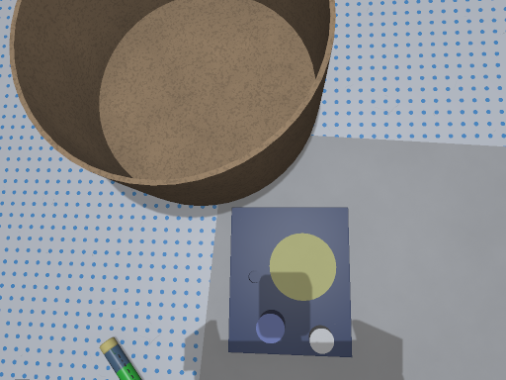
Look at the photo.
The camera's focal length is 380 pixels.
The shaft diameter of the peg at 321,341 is 2 cm.
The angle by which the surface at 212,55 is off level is 0°.
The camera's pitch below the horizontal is 79°.
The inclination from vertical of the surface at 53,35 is 1°.
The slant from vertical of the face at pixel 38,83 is 0°.
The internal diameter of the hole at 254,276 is 1 cm.
